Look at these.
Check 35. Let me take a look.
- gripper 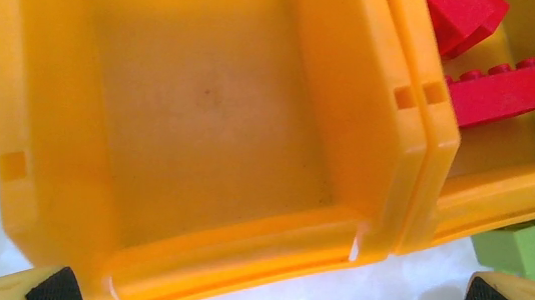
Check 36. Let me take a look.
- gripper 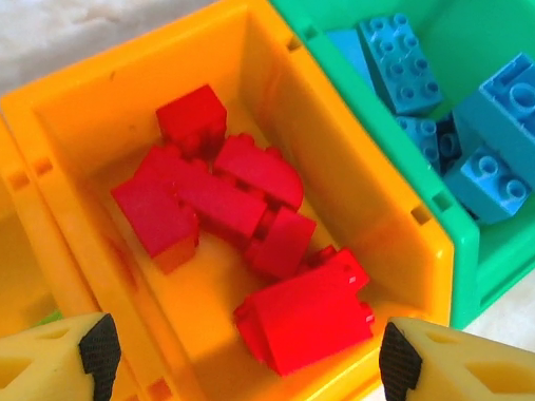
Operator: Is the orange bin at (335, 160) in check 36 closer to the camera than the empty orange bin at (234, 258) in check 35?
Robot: no
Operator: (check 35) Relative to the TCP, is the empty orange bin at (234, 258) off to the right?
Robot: no
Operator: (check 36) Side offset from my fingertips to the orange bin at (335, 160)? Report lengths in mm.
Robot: right: 38 millimetres
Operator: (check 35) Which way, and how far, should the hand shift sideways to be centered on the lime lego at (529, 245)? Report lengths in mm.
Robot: right: 114 millimetres
